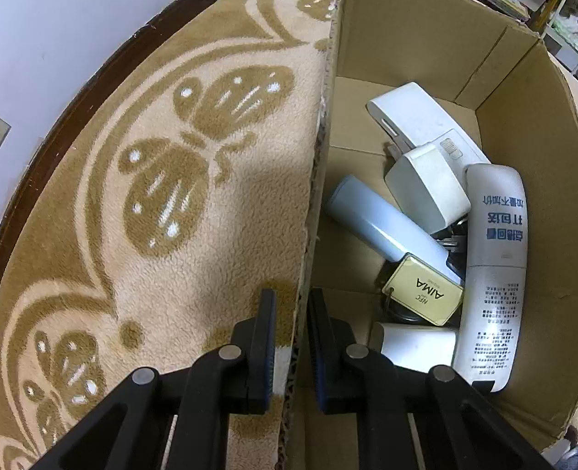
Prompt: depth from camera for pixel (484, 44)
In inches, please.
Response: 4.9

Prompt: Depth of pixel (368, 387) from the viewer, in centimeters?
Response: 6.4

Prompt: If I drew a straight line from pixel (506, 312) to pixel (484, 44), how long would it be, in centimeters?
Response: 17.5

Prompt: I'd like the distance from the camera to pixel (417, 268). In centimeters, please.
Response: 15.5

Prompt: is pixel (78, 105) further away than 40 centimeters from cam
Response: yep

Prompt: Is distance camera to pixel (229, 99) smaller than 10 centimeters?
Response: nope

